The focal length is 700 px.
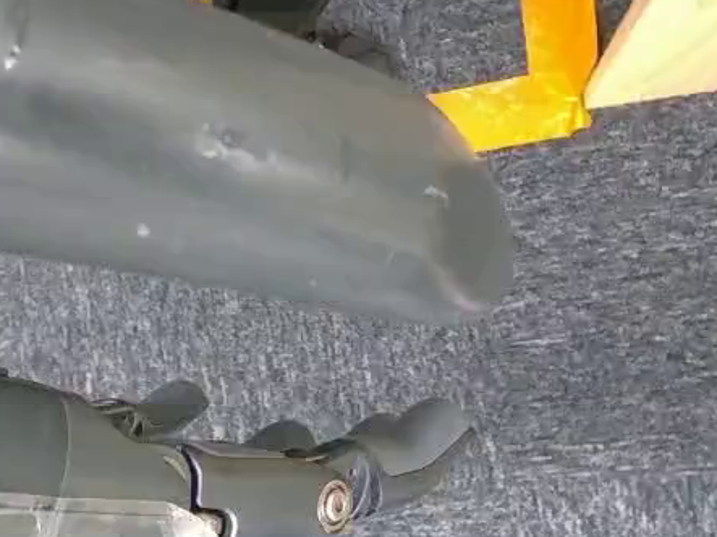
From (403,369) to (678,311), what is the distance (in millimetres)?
240

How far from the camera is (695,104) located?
620 millimetres

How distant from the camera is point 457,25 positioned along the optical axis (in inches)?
25.60

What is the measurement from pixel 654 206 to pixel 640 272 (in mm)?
58

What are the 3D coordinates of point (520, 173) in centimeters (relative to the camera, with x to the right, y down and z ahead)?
(14.2, -8.5, 64.5)

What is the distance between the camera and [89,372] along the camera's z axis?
72.5 cm

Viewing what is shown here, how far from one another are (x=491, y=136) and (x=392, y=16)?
0.480 ft

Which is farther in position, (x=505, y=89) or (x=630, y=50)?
(x=505, y=89)

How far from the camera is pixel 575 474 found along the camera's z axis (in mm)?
643

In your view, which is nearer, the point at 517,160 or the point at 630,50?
the point at 630,50

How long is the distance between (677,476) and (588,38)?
38.6cm

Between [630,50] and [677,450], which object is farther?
[677,450]

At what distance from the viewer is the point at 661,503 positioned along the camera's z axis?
2.075 ft

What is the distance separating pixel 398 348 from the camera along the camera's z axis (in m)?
0.67

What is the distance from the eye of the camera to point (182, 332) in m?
0.70

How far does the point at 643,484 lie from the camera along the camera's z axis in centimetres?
63.4

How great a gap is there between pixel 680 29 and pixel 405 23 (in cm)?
28.4

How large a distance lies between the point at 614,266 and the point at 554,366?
4.00 inches

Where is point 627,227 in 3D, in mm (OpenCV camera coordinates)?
(229, -36, 631)

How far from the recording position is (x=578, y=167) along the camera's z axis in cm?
63.6

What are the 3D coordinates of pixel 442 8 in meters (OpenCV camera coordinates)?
(0.076, -0.240, 0.652)
